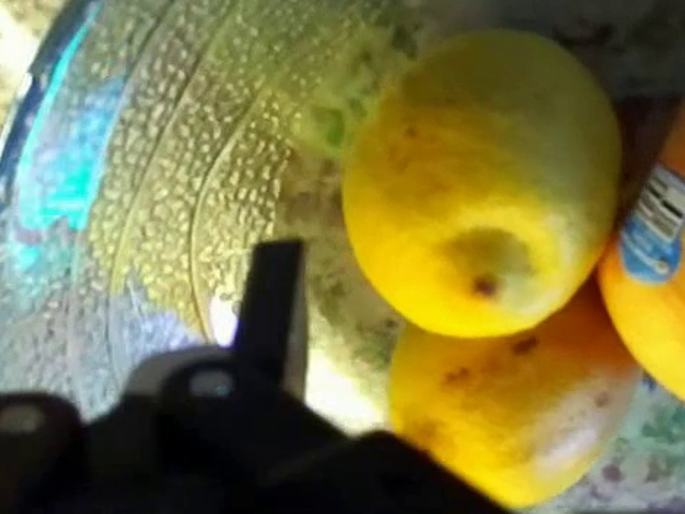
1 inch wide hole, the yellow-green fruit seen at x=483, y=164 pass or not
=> nope
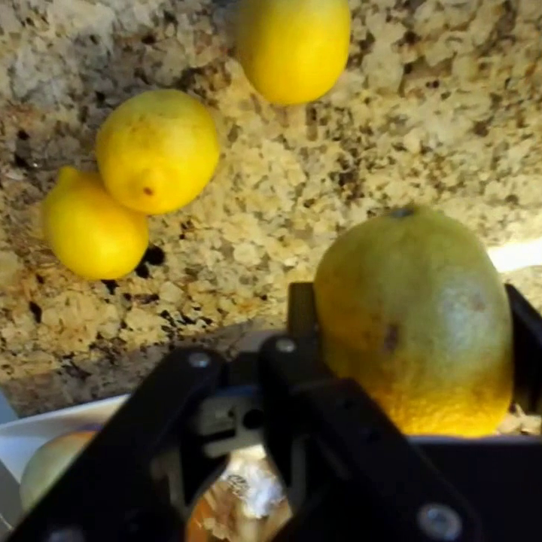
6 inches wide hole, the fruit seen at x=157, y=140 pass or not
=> yep
